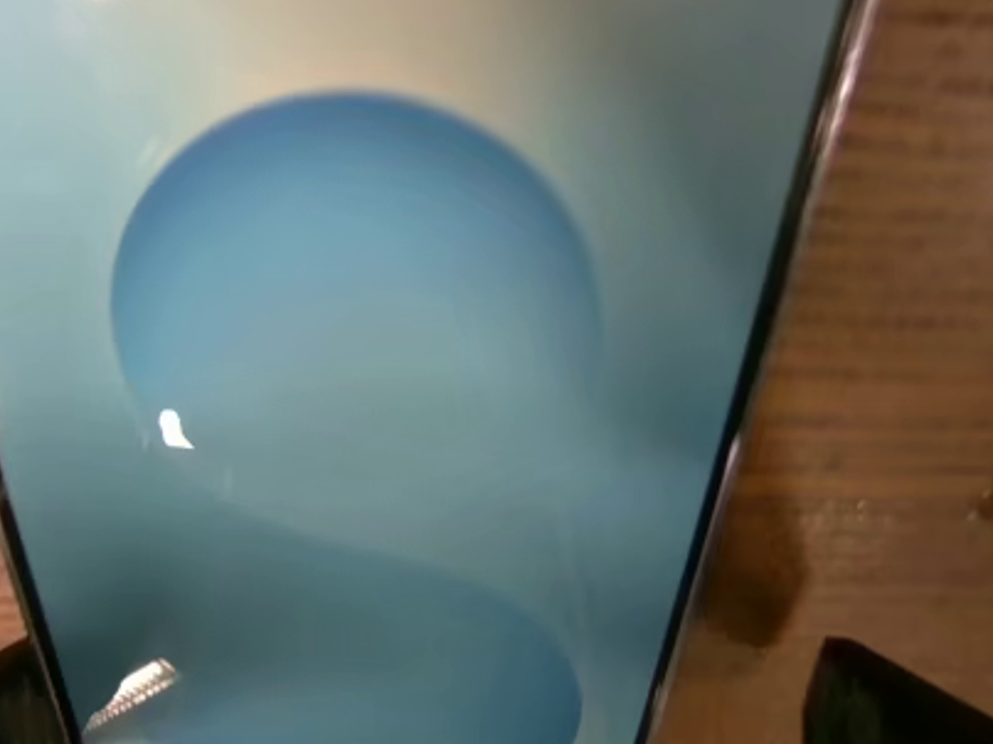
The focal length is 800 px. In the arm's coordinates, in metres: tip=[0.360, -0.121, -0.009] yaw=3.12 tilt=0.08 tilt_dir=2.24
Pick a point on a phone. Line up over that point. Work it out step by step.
Phone: at (356, 203)
Where the gripper would land: (443, 670)
Error right in the picture ≈ -0.007 m
Error up in the picture ≈ 0.057 m
Picture right, in the arm's axes = (cos(yaw), sin(yaw)) = (cos(3.12), sin(3.12)) = (-1.000, 0.022)
Picture up, in the arm's axes = (-sin(yaw), cos(yaw)) = (-0.022, -1.000)
Move = error right × picture right + error up × picture up = -0.007 × (-1.000, 0.022) + 0.057 × (-0.022, -1.000) = (0.006, -0.057) m
Goal = tip + move = (0.360, -0.121) + (0.006, -0.057) = (0.366, -0.178) m
Distance to move = √(0.006² + (-0.057)²) = 0.057 m
Lined up to begin with (within 0.02 m)? 0.057 ≥ 0.02, so no
